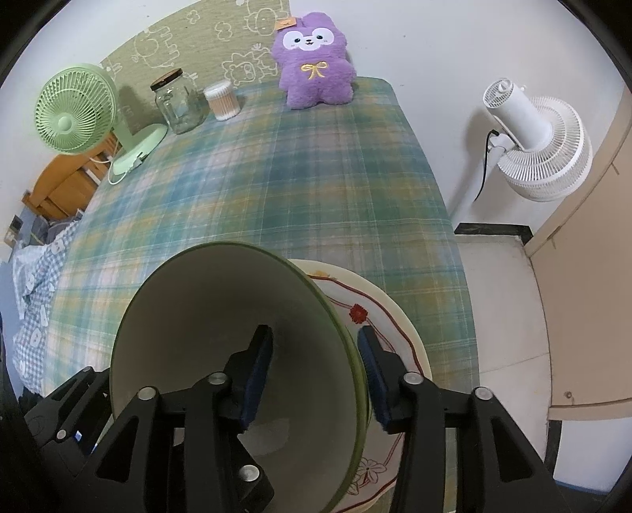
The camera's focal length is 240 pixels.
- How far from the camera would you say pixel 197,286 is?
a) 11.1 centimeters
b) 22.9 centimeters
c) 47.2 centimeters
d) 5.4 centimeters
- a)
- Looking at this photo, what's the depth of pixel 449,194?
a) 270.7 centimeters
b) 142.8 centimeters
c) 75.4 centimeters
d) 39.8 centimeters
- c)
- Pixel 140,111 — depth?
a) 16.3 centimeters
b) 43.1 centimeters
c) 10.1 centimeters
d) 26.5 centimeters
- b)
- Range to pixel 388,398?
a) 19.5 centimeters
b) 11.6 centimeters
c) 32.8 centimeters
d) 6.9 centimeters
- d)
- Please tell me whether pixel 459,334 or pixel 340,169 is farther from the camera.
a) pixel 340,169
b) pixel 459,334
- a)
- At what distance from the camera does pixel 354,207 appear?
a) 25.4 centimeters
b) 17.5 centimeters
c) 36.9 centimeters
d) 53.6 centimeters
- a)
